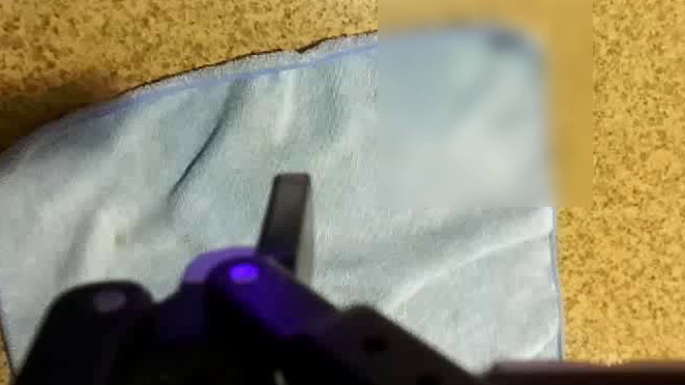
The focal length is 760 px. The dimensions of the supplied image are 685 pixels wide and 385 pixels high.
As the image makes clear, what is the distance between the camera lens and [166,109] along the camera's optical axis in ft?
1.583

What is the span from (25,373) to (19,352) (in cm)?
45.4

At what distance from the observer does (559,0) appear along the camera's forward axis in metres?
0.525

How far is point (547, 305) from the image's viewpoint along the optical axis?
603mm

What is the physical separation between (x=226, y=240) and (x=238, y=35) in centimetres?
13.9

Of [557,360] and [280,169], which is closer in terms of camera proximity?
[280,169]

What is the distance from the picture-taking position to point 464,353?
60.0 centimetres

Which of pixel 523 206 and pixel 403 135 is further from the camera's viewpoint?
pixel 523 206

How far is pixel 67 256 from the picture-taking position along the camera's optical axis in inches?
19.62

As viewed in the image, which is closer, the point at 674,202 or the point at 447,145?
the point at 447,145

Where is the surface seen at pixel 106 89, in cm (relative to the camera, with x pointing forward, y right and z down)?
(47.5, -14.6, -6.4)

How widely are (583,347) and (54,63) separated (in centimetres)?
45.6

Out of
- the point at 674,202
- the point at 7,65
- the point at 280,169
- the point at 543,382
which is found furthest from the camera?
the point at 674,202

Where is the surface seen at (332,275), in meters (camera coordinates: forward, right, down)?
(0.548, -0.006, 0.059)

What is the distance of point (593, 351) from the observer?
2.075 feet

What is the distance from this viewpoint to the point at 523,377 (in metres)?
0.095

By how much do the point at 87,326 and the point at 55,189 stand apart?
0.406m

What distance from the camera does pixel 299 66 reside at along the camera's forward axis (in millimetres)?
493

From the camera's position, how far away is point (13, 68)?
0.459 m

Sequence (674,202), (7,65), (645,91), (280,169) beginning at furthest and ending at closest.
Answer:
(674,202) → (645,91) → (280,169) → (7,65)

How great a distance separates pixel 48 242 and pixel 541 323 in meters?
0.370

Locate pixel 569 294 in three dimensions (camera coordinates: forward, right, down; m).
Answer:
(0.609, 0.182, 0.081)

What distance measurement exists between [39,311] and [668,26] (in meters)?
0.484
